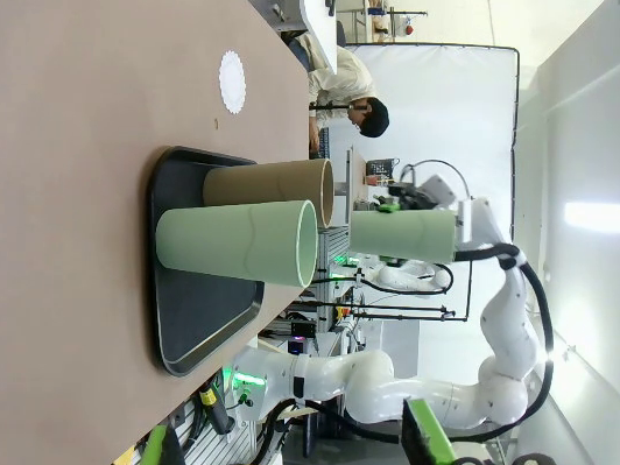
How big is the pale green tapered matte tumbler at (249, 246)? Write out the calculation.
True size ≈ 16.4 cm
Endpoints: (156, 251), (316, 243)
Size in the image = √((316 - 156)² + (251 - 243)²) = 160 px
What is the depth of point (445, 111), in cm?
308.8
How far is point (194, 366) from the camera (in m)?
0.495
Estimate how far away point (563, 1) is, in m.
3.145
